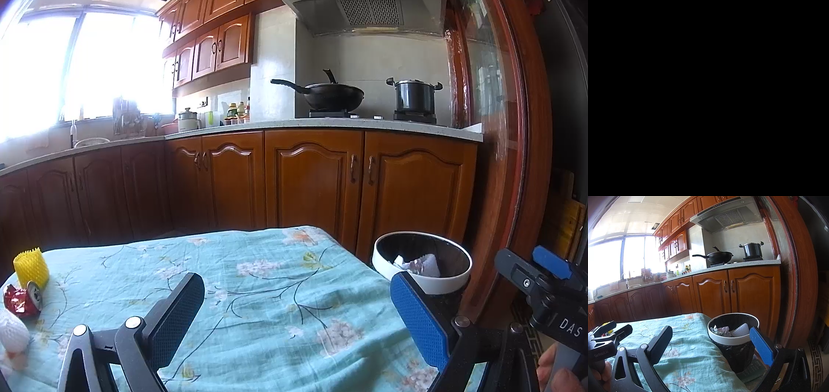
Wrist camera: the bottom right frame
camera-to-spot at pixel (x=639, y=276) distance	156 centimeters
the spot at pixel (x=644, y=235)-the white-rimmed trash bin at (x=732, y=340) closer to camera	the white-rimmed trash bin at (x=732, y=340)
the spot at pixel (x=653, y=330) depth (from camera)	39 centimeters
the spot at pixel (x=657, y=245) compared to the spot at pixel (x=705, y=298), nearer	the spot at pixel (x=705, y=298)
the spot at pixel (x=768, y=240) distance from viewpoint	91 centimeters
